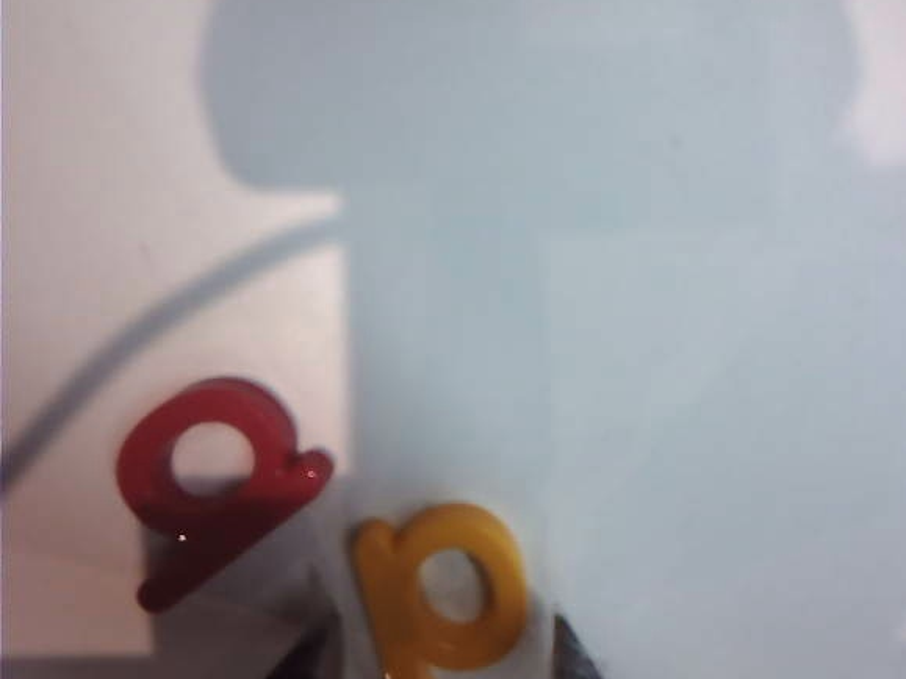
To aim the TCP right at the dark red letter located at (219, 477), is that up or down in the image? up
Would you say the dark red letter located at (219, 477) is left or right of the gripper? left
